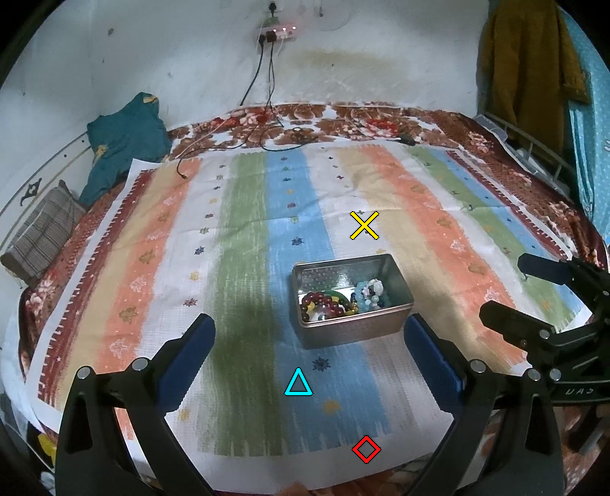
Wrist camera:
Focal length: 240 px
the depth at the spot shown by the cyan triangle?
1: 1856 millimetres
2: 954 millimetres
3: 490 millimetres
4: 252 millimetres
4
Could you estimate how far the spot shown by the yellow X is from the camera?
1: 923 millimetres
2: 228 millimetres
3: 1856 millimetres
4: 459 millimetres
4
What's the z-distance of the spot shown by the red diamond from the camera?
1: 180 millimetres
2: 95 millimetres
1
